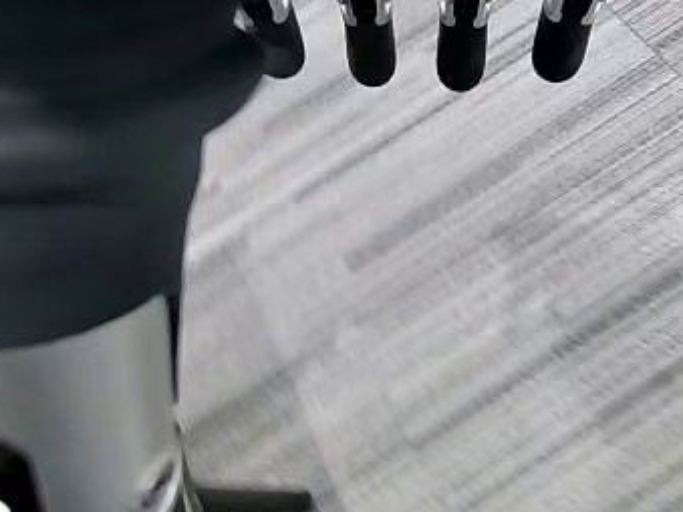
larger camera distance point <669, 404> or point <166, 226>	point <669, 404>
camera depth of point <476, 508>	59.9 centimeters
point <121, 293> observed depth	7.7 centimeters
